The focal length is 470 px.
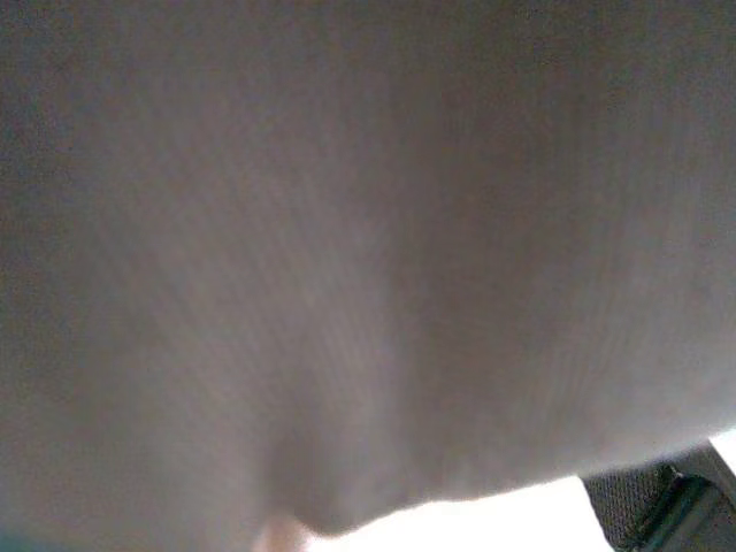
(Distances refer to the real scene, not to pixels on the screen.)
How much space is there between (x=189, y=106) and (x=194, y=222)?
0.018 m

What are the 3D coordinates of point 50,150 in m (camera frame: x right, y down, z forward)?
(-0.052, -0.020, 0.075)

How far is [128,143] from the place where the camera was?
0.241ft

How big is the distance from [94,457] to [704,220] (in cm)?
12.3

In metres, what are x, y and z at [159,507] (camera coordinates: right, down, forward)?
(-0.042, 0.047, 0.092)

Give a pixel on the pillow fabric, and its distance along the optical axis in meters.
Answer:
(346, 254), 0.079 meters

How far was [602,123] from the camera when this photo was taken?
80 mm

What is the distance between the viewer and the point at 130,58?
0.233 feet

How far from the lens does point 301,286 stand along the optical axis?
7.7 centimetres

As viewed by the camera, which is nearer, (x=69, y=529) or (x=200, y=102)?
(x=200, y=102)

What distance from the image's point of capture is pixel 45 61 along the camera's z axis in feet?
0.233

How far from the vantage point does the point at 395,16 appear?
7.3 centimetres

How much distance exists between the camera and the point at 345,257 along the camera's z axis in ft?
0.260

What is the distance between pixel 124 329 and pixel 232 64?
0.157 feet

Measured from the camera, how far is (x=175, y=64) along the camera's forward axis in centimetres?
7.1

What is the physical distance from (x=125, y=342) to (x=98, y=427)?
0.062 feet
